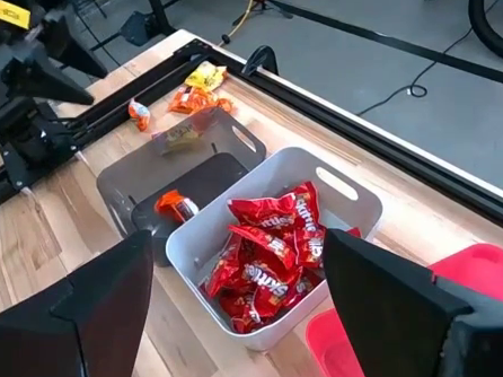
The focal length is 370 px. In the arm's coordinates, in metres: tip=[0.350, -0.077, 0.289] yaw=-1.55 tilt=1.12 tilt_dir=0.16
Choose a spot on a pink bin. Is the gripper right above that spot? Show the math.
Pink bin: at (490, 274)
Spot straight below the gripper: below the picture
Gap right in the picture ≈ 0.169 m
Gap up in the picture ≈ 0.096 m
Picture right, in the arm's axes = (cos(yaw), sin(yaw)) = (cos(-1.55), sin(-1.55)) = (0.021, -1.000)
Picture up, in the arm's axes = (-sin(yaw), cos(yaw)) = (1.000, 0.021)
Move = gap right * picture right + gap up * picture up = 0.169 * (0.021, -1.000) + 0.096 * (1.000, 0.021) = (0.100, -0.167) m
New position = tip + move = (0.350, -0.077) + (0.100, -0.167) = (0.450, -0.244) m
Distance to move = sqrt(0.100^2 + (-0.167)^2) = 0.195 m
Lined up (within 0.02 m)? 0.195 >= 0.02, so no
